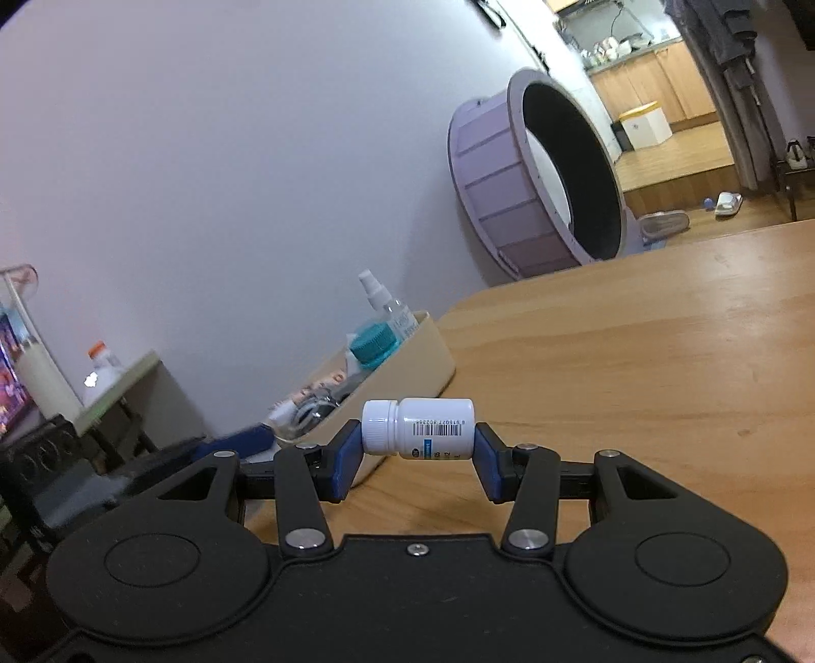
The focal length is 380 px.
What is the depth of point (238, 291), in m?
0.85
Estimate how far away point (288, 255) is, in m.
0.93
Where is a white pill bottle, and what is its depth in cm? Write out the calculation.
Location: (423, 429)
Endpoints: (362, 427), (473, 429)
Size in pixels = √((473 − 362)² + (429 − 427)²) = 111 px
Physical size ≈ 4.3 cm
Depth = focal length × physical size / size in pixels = 380 × 4.3 / 111 = 14.7 cm
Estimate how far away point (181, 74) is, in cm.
71.3
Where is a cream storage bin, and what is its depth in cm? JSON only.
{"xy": [646, 127], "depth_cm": 222.3}
